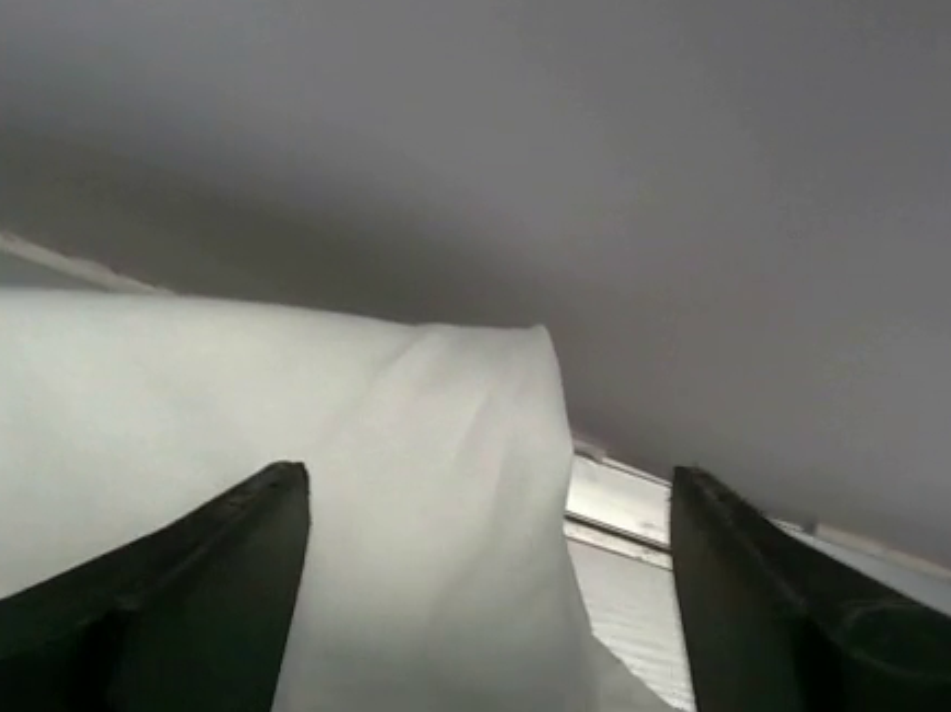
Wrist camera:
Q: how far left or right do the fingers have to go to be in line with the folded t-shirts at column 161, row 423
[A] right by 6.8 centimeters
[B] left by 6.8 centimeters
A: [B] left by 6.8 centimeters
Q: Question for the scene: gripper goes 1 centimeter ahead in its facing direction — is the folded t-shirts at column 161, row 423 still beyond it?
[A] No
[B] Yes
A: [B] Yes
